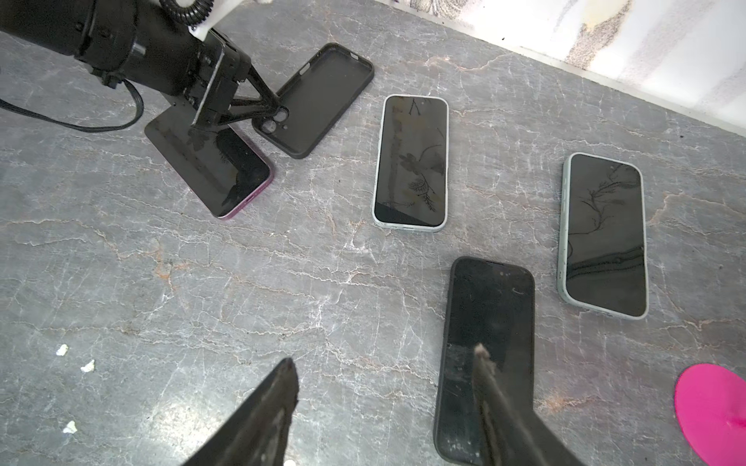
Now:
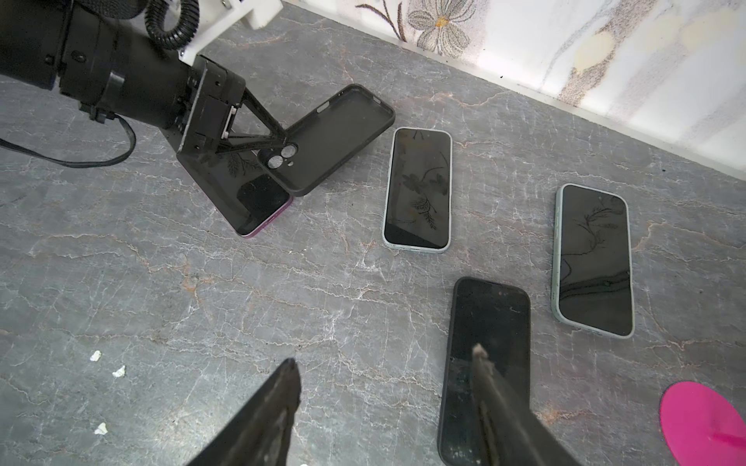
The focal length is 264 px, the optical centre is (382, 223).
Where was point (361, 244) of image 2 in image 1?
[349, 223]
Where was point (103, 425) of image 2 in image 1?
[72, 424]
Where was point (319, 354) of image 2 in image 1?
[305, 343]
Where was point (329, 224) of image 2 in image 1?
[314, 203]
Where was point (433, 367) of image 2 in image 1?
[429, 354]
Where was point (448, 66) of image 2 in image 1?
[444, 27]
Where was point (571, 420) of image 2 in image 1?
[578, 408]
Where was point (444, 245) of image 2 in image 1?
[440, 222]
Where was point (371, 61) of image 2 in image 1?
[359, 24]
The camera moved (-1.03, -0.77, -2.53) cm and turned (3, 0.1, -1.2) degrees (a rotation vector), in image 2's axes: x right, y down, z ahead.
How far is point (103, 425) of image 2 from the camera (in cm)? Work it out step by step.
Same point in image 1: (72, 424)
Lens distortion: small, but non-square pixels can throw off triangulation
Depth by eye: about 22.7 cm
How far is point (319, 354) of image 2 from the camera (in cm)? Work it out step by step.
Same point in image 1: (305, 343)
Lens distortion: small, but non-square pixels can throw off triangulation
Depth by eye: about 25.0 cm
